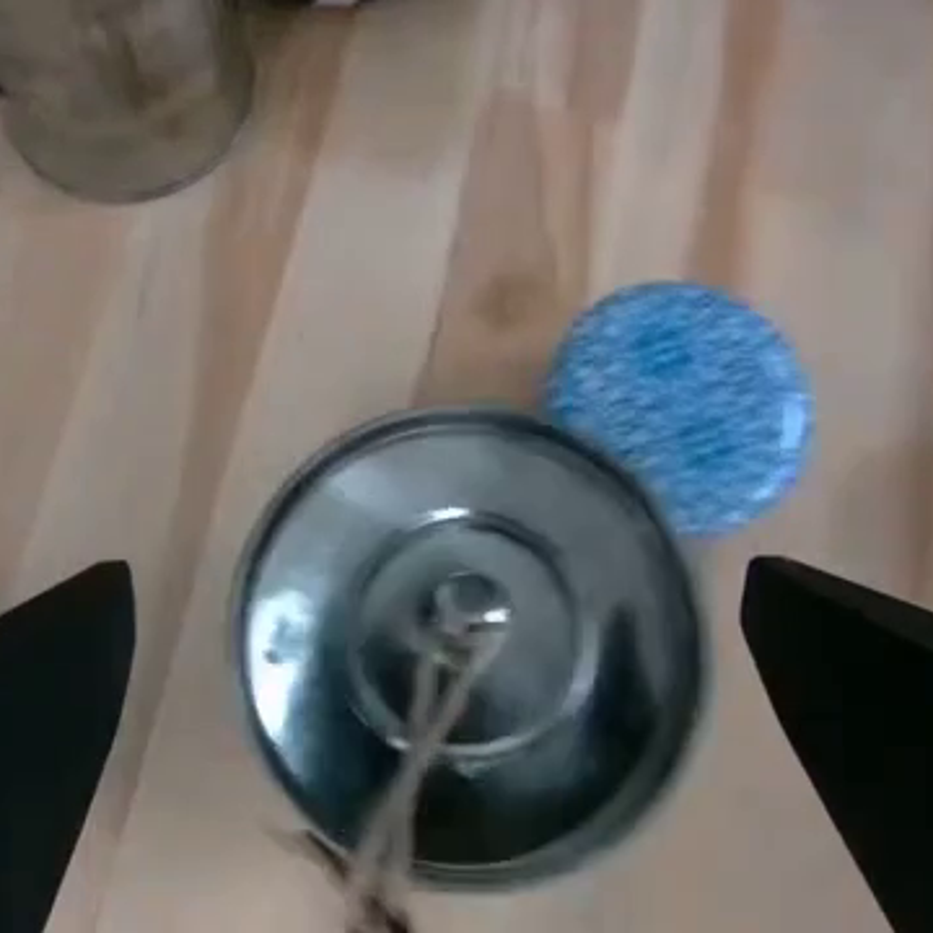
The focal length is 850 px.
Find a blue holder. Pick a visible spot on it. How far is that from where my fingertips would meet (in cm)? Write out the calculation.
Where the fingertips would meet: pixel (464, 607), depth: about 10.9 cm
Blue holder: pixel (675, 390), depth: about 19.0 cm
Forward = object depth - fingertip depth = 19.0 - 10.9 = 8.1 cm
Right of the fingertips: about 5.6 cm
Down from the fingertips: about -3.5 cm
Total distance = sqrt(forward^2 + right^2 + down^2) = sqrt(8.1^2 + 5.6^2 + (-3.5)^2) = 10.5 cm
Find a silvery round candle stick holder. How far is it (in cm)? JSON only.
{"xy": [470, 680], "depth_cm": 13.1}
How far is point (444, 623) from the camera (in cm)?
13.4
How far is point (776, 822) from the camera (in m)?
0.205
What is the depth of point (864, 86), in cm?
26.1
